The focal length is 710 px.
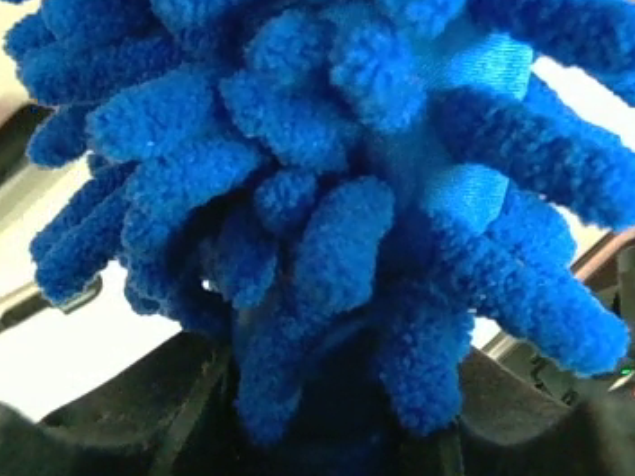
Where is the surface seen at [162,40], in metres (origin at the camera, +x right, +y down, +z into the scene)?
(-0.020, -0.026, 0.090)

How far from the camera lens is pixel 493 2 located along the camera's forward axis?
7.4 cm

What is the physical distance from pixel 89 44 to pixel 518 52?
0.184 feet

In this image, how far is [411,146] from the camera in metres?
0.082

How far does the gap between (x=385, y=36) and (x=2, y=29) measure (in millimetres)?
501

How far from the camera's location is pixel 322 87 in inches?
3.16

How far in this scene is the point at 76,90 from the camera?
9.6 cm

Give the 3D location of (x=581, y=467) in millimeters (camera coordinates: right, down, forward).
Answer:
(15, 13, 40)

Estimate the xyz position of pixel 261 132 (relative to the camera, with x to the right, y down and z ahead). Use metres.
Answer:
(-0.006, -0.012, 0.081)

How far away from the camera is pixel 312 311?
8.5 cm

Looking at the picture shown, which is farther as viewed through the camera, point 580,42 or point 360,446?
point 360,446

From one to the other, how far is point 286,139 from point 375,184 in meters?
0.012

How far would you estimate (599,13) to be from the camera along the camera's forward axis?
7.0 cm

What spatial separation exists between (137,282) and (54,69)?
32 millimetres

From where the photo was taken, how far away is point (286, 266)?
3.48 inches

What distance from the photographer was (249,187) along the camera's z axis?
8.9 centimetres

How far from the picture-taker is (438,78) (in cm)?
7.9

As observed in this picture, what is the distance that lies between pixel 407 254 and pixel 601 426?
0.047 m

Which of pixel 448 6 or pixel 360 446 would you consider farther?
pixel 360 446

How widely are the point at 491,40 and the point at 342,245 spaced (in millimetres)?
29
